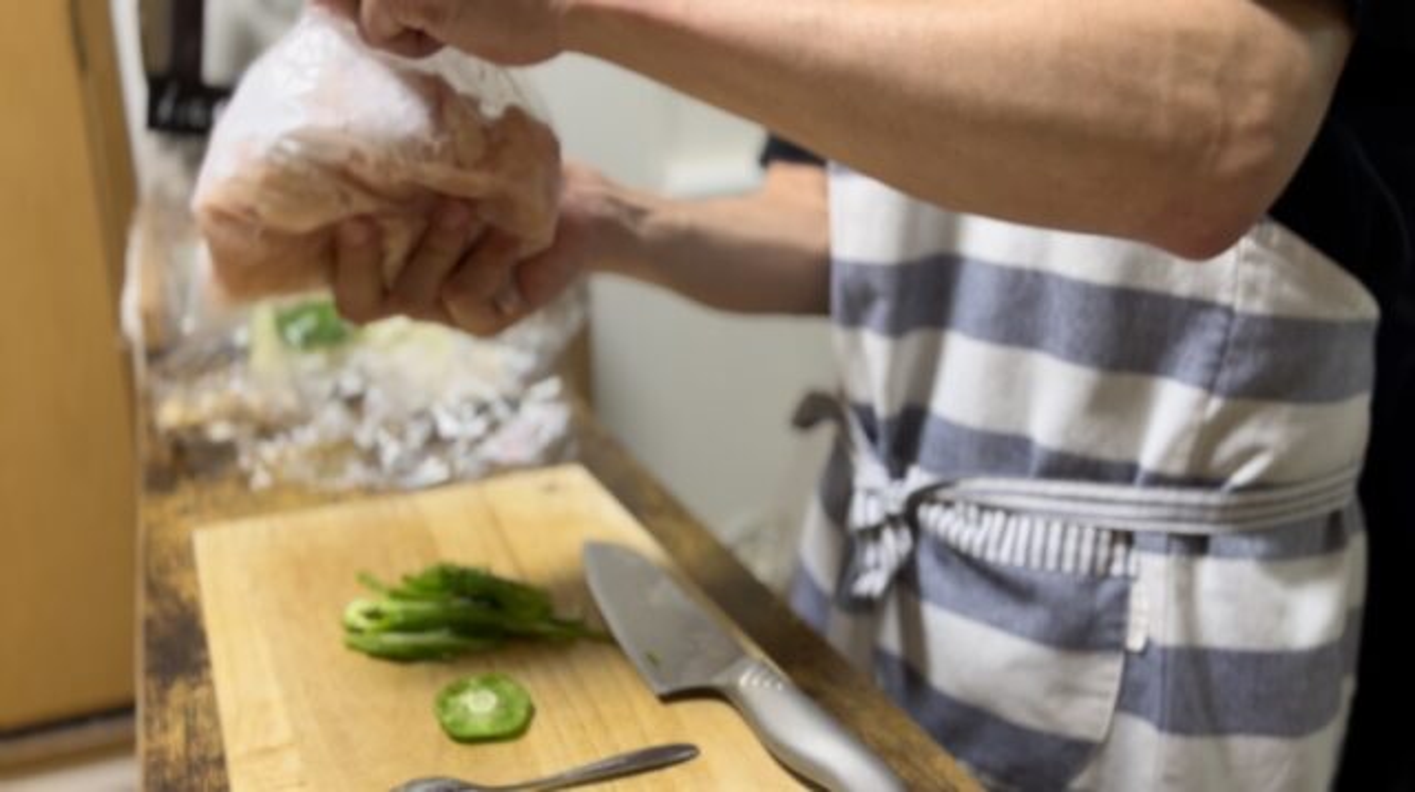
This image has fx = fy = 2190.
Q1. How much distance separates the camera from the apron knot seen at <870, 509>? [inches] Reply in plain English.
A1. The camera depth at the apron knot seen at <870, 509> is 49.9 inches.

Q2. is the sliced green pepper seen at <485, 709> further away than 30 inches from cam
A2. Yes.

Q3. Please compute the straight-line distance between the raw chicken seen at <361, 155> and the spot at <1082, 379>. [inches] Reply in plain English.
A3. The real-world distance between the raw chicken seen at <361, 155> and the spot at <1082, 379> is approximately 15.8 inches.

Q4. I want to know how far the raw chicken seen at <361, 155> is from the camera. [inches] Reply in plain English.
A4. The image puts the raw chicken seen at <361, 155> at a depth of 45.4 inches.

Q5. Camera-to-spot at <659, 662> range? [inches] Reply in plain English.
A5. In this image, the depth of the spot at <659, 662> is roughly 43.9 inches.

Q6. Could you estimate how far the spot at <255, 105> is from the camera? [inches] Reply in plain English.
A6. The distance from the camera to the spot at <255, 105> is 46.4 inches.

Q7. If I drew a straight line from the apron knot seen at <870, 509> to the sliced green pepper seen at <485, 709>, how long would it be? [inches] Reply in plain English.
A7. Going straight from the apron knot seen at <870, 509> to the sliced green pepper seen at <485, 709> covers 11.4 inches.

